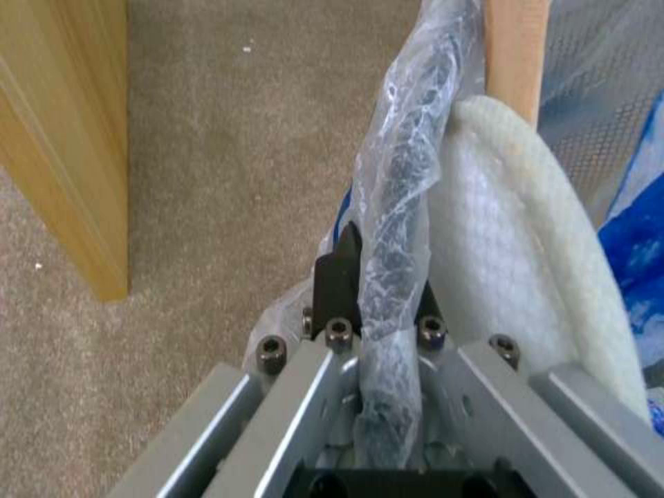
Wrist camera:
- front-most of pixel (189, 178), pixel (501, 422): pixel (501, 422)
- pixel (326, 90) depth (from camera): 509 mm
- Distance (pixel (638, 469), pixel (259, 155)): 426 mm
